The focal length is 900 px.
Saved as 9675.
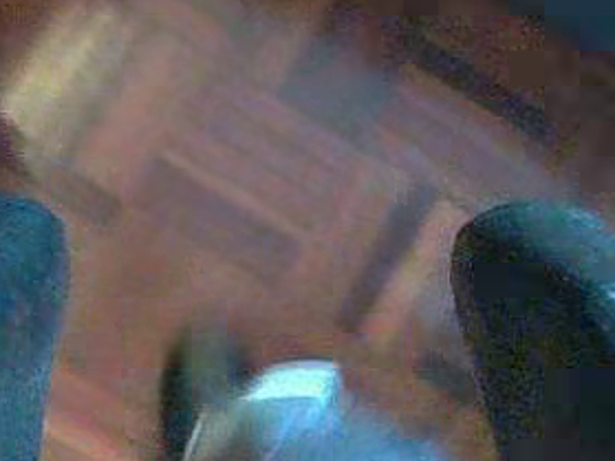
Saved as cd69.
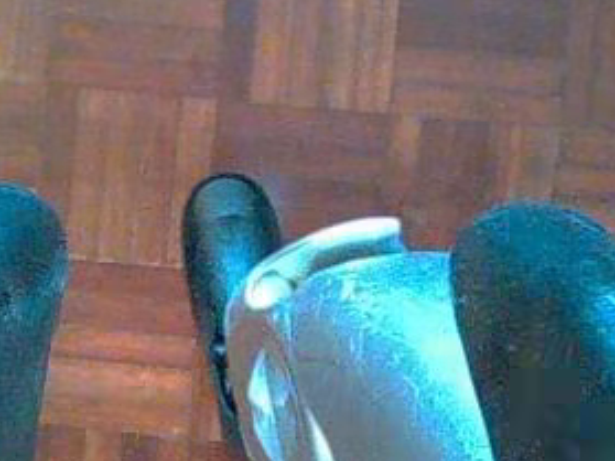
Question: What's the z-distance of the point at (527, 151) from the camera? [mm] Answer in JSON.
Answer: {"result_mm": 686}

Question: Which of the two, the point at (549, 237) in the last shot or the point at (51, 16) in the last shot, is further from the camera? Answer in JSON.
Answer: {"result": "point at (51, 16) in the last shot"}

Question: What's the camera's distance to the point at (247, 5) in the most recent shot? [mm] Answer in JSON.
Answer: {"result_mm": 651}

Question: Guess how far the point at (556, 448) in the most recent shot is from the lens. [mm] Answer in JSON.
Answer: {"result_mm": 81}

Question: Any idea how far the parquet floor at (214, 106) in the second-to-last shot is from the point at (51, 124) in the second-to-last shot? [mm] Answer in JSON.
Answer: {"result_mm": 118}

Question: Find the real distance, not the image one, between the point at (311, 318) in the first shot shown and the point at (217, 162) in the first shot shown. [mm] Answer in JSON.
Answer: {"result_mm": 133}

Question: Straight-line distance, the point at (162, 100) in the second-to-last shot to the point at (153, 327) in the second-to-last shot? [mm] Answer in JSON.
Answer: {"result_mm": 164}

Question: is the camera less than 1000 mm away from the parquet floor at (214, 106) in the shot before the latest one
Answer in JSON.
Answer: {"result": true}

